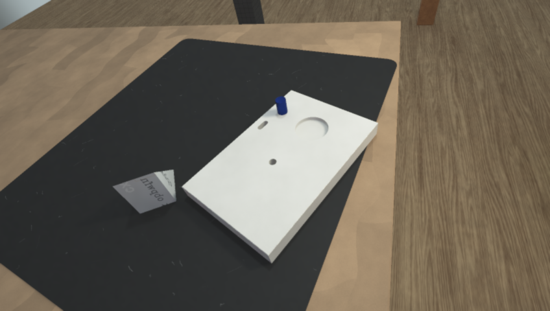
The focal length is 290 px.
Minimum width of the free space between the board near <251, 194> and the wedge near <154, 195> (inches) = 0.6
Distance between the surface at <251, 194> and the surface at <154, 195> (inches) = 4.4
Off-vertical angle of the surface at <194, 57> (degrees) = 90
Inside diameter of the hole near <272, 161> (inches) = 0.4
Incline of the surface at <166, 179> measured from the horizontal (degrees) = 90
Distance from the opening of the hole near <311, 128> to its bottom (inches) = 0.2
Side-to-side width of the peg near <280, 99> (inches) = 0.6
